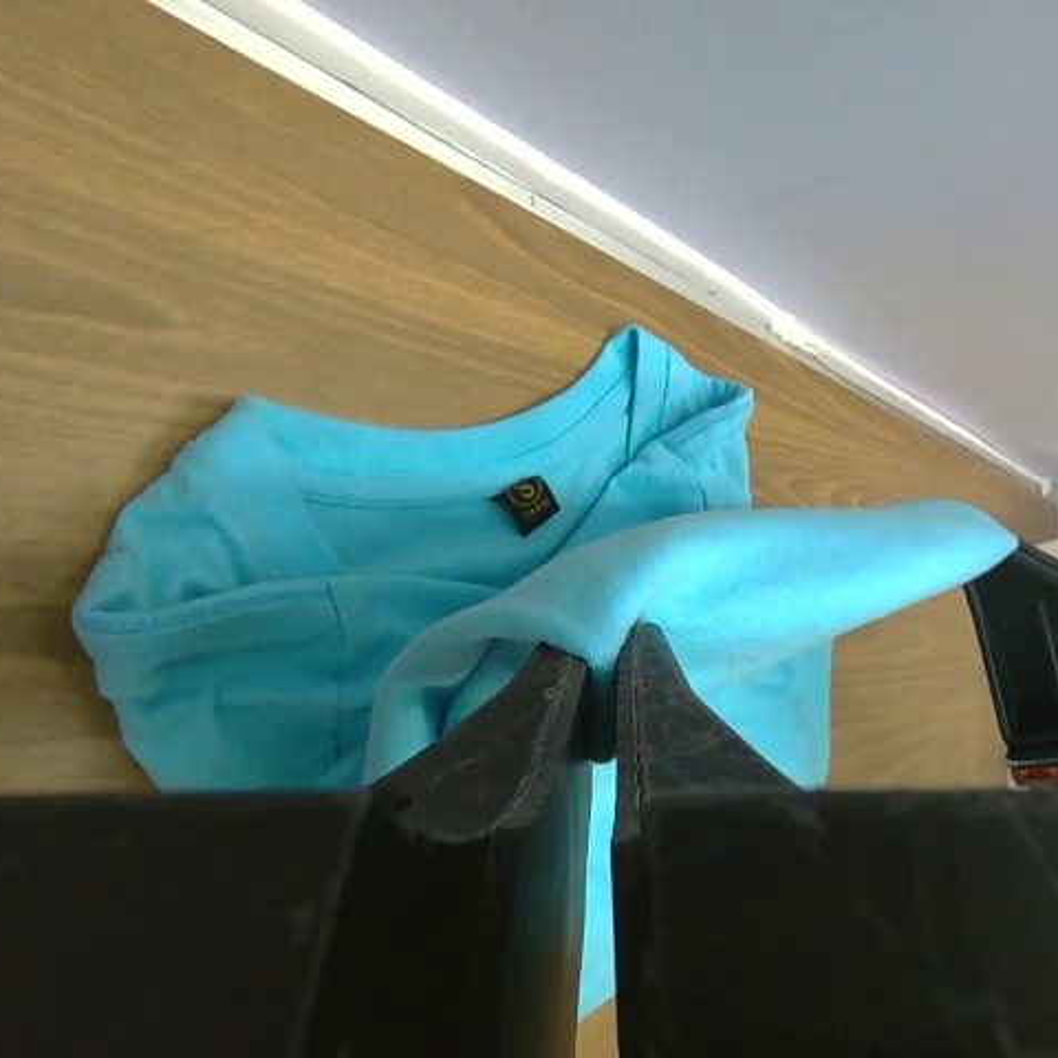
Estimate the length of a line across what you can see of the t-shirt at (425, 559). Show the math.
Physical span ≈ 25.5 cm
Opposite edges: (99, 563), (1005, 553)
Span in pixels = √((1005 - 99)² + (563 - 553)²) = 906 px
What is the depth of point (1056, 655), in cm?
30.3
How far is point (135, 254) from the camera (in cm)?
19.4
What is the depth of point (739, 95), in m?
0.263
